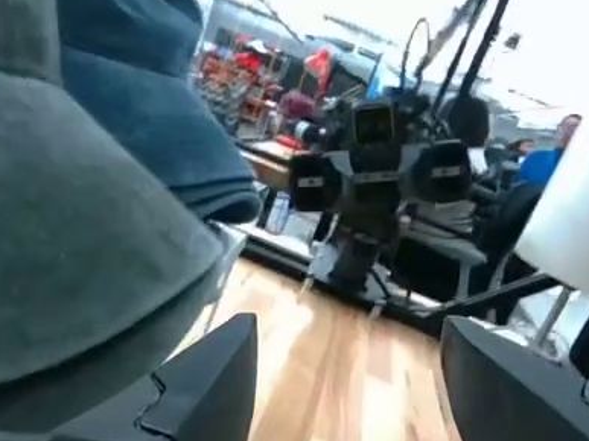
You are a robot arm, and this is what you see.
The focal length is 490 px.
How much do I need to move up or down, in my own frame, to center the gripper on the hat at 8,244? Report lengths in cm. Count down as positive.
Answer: -2.1
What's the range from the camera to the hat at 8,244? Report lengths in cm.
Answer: 10.8
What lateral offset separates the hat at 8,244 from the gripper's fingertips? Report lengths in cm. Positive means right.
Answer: -7.6
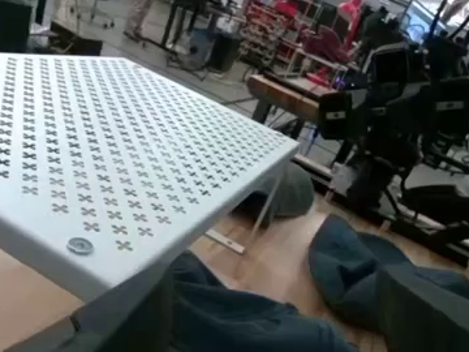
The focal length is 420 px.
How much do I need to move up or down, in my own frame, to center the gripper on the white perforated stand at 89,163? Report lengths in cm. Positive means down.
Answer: -0.9
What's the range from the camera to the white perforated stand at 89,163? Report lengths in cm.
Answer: 20.2
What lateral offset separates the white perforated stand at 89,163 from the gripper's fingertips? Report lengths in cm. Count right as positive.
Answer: -8.0
